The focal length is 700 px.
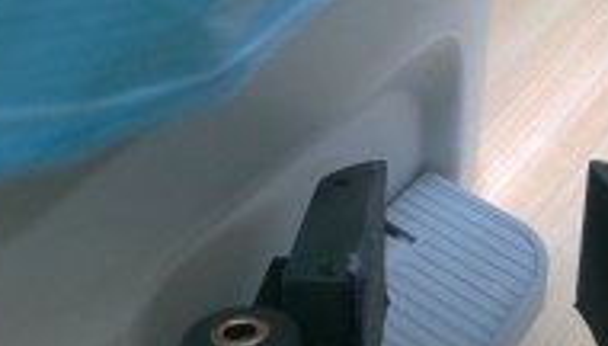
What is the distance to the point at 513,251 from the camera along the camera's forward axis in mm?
135

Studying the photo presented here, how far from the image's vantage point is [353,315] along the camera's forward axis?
0.072 meters

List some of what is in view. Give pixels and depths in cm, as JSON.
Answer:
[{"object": "ribbed grey pedal", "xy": [459, 270], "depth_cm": 13.5}]

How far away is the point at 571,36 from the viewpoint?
0.220 metres

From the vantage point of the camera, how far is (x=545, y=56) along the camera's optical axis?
21.6 cm

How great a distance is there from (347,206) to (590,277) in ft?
0.119

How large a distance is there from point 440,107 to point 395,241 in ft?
0.097

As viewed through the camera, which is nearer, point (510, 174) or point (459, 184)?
point (459, 184)

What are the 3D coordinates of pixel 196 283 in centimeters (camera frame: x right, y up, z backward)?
(-1.4, -1.5, -9.9)

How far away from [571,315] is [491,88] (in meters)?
0.082

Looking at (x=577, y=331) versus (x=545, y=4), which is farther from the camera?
(x=545, y=4)

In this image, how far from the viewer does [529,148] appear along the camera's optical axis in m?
0.191

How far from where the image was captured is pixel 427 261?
138mm

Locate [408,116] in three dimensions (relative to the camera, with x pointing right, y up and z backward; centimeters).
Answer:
(2.1, 1.1, -13.9)

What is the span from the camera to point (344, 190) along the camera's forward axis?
0.095 m

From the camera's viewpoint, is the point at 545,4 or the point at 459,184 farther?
the point at 545,4

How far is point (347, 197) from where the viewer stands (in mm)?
92

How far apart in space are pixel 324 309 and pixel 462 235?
0.074 m
